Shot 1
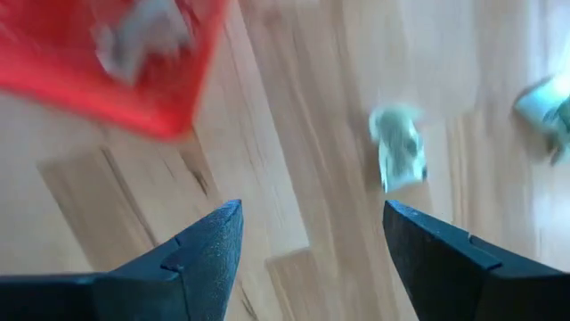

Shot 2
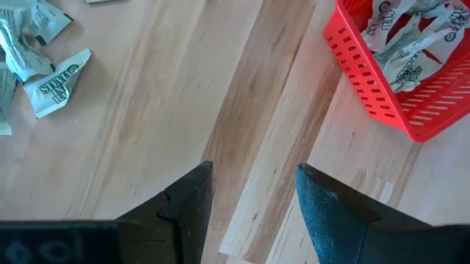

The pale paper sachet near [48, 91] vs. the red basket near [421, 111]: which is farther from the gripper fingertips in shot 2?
the pale paper sachet
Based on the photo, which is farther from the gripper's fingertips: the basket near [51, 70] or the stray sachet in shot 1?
the basket
